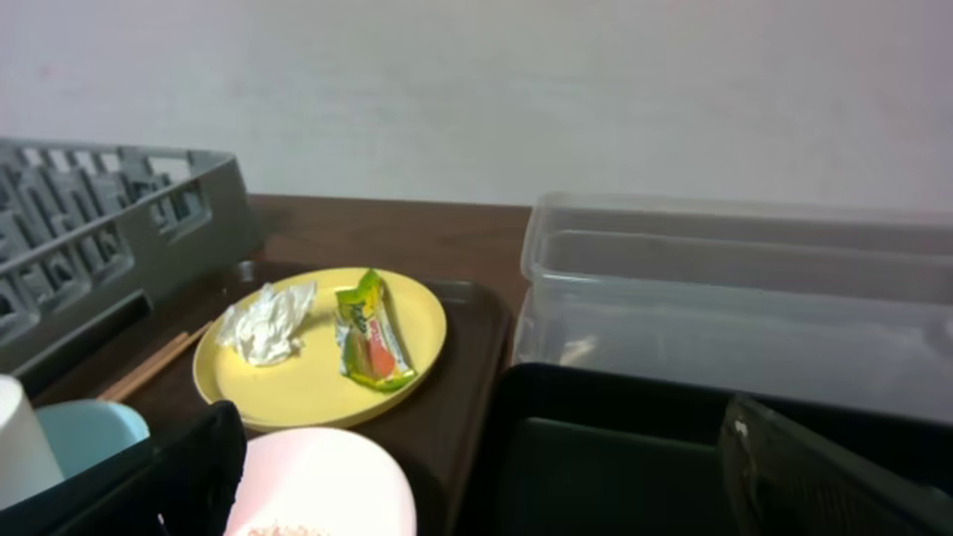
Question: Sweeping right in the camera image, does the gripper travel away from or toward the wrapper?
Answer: away from

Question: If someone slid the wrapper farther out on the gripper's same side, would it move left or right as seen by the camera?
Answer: left

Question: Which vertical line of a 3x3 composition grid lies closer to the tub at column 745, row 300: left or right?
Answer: right

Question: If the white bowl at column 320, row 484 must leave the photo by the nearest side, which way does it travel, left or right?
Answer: left

